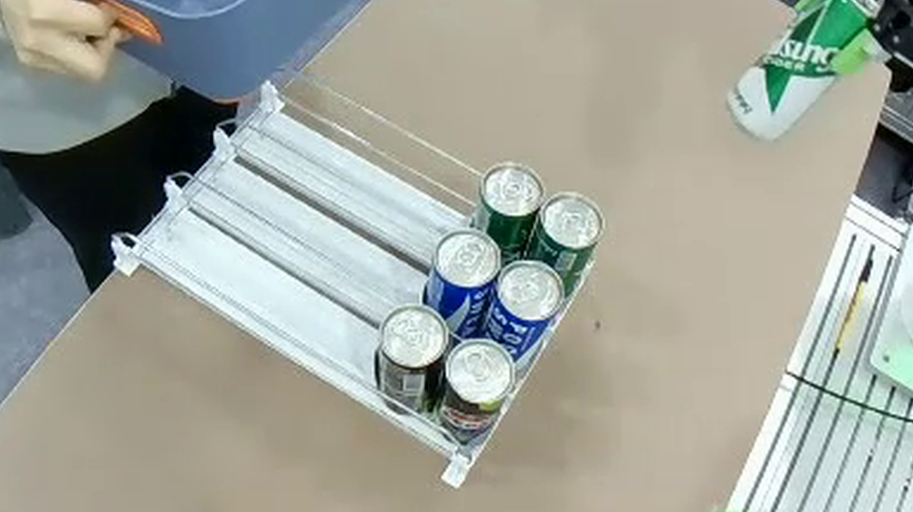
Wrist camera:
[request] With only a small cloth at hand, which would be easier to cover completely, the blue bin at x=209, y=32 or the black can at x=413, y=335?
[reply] the black can
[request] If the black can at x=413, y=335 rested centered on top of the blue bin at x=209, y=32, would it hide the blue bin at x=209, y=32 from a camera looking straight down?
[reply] no
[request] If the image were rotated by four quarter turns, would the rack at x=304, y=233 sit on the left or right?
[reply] left
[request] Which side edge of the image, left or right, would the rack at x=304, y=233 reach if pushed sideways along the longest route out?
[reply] right
